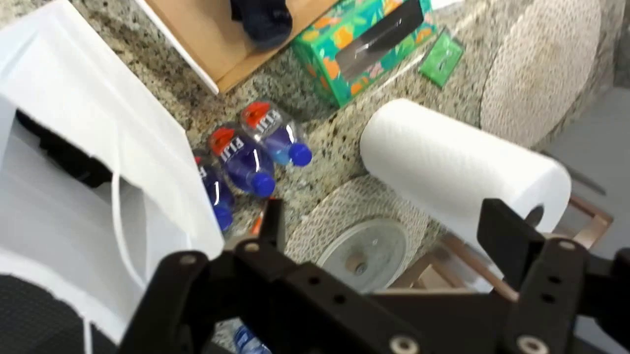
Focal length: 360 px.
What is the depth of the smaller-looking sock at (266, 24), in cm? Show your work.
Physical size: about 7.0 cm
Edge pixels: (242, 24), (292, 24)
Size in the image = 292 - 242 = 50 px
Depth = focal length * physical size / size in the image = 360 * 7.0 / 50 = 50.4 cm
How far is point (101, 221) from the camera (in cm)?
45.7
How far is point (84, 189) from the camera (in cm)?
48.0
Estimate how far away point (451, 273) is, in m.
1.385
